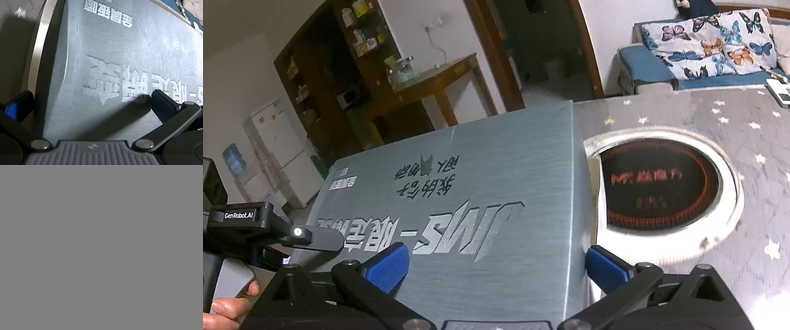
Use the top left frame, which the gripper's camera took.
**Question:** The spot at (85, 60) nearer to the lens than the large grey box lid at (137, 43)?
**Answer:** yes

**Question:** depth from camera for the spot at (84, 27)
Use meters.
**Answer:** I'd say 0.118m.

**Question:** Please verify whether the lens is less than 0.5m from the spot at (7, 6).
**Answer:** yes

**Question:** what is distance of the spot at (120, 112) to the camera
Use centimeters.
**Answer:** Roughly 12.8cm.

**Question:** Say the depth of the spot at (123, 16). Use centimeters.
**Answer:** I'd say 14.2cm.

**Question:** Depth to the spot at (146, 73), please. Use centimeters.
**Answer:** Looks like 14.9cm.

